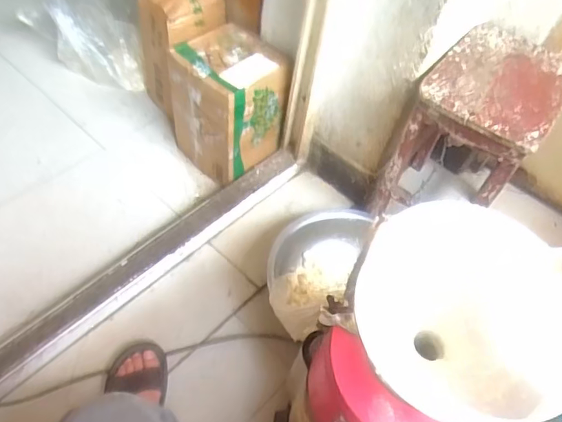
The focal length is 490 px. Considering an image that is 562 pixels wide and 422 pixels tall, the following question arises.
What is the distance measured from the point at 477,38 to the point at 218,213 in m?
0.70

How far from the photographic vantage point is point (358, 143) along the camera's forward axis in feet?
3.92

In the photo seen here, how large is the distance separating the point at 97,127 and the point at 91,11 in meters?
0.33

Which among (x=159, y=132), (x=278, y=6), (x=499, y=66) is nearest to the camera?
(x=499, y=66)

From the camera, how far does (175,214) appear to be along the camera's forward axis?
1.23 m

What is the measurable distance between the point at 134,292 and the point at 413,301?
2.188 feet

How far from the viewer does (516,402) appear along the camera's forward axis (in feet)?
1.58

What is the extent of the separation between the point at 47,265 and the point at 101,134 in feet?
1.44

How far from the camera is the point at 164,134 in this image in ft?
4.57

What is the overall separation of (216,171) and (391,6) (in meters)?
0.58

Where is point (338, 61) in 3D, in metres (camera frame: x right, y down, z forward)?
(0.125, -0.325, 1.070)

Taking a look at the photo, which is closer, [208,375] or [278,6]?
[208,375]

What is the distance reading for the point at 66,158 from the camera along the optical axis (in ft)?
4.32

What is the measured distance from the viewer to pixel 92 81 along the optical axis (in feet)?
4.94

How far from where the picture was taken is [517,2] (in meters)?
1.07

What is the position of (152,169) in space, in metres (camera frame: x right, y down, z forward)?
(-0.343, -0.111, 1.309)

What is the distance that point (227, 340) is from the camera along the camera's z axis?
1030 millimetres

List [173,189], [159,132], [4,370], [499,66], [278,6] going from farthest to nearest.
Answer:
1. [159,132]
2. [173,189]
3. [278,6]
4. [499,66]
5. [4,370]

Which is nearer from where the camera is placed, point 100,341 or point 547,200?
point 100,341

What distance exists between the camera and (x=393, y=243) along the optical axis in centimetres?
54.4

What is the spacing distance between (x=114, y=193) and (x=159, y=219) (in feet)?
0.45

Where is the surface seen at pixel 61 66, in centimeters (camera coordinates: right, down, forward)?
(-68.7, -45.2, 153.3)

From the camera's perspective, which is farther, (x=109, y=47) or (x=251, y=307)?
(x=109, y=47)
